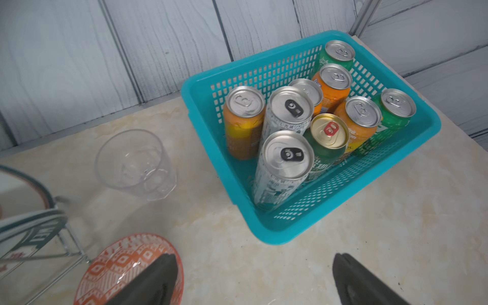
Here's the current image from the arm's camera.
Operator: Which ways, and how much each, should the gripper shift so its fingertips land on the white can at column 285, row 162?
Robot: 0.036 m right, 0.008 m up and 0.093 m forward in the gripper frame.
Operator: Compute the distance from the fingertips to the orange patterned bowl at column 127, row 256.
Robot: About 0.216 m.
